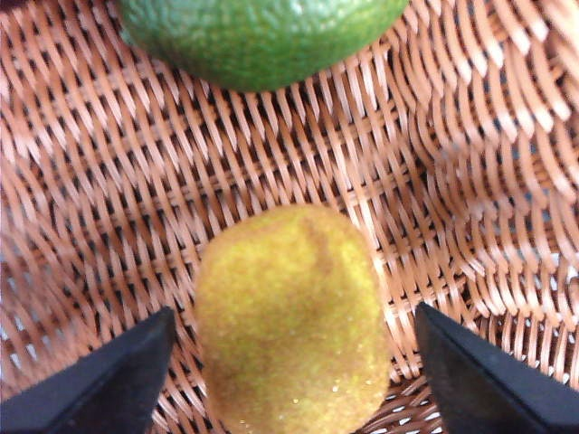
EE vertical move in image to aim at the green fruit at pixel (257, 35):
up
end effector lateral offset to the green fruit at pixel (257, 35):
1.0 cm to the left
the small brownish fruit at pixel (294, 321) distance to camera:
10.0 cm
